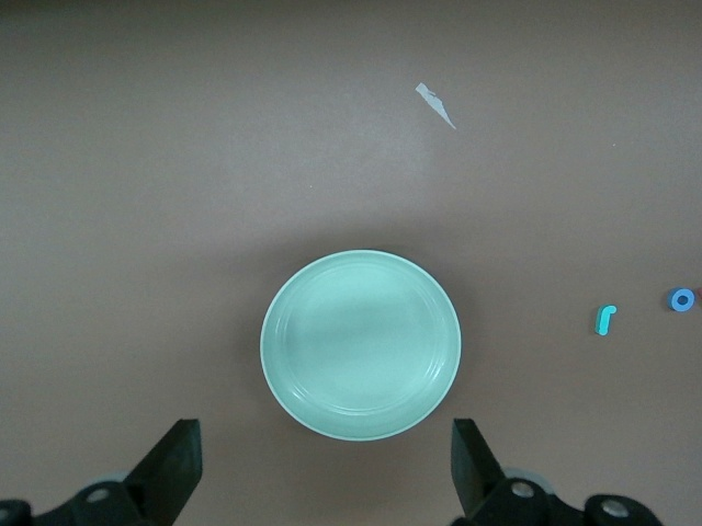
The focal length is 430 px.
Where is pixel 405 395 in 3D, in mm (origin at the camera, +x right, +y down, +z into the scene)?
(53, 134, 447)

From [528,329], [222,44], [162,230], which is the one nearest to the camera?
[222,44]

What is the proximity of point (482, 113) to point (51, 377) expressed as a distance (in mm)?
515

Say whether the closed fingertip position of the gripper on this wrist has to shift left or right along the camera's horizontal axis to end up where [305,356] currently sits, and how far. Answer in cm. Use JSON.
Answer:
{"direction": "left", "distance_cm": 4.0}

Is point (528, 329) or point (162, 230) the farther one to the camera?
point (528, 329)

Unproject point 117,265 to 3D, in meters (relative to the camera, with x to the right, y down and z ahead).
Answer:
(-0.237, -0.002, 0.423)

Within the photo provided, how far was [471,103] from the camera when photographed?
0.406 m

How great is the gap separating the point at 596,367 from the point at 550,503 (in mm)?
421

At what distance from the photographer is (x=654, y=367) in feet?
1.507

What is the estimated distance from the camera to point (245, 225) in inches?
16.52

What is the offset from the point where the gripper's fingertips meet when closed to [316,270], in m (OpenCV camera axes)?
(-0.027, -0.060, 0.249)

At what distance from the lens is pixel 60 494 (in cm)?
46.4

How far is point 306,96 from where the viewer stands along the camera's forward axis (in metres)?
0.401

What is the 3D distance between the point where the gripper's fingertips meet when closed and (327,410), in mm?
295

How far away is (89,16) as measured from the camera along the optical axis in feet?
1.257

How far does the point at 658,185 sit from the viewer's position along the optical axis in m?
0.425

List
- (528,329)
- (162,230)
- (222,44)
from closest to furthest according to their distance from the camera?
(222,44) < (162,230) < (528,329)

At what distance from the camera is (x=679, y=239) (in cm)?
43.5

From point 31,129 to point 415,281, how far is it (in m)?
0.394

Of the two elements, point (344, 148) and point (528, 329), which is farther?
point (528, 329)

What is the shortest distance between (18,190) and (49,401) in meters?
0.220

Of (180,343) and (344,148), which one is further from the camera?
(180,343)

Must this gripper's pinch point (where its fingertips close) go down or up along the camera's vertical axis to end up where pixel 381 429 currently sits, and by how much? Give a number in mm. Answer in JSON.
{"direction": "down", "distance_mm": 105}

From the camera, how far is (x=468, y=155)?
1.360 ft

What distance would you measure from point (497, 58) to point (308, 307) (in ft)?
0.990

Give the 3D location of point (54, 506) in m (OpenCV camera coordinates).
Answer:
(-0.331, 0.264, 0.466)

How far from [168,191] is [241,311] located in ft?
0.454
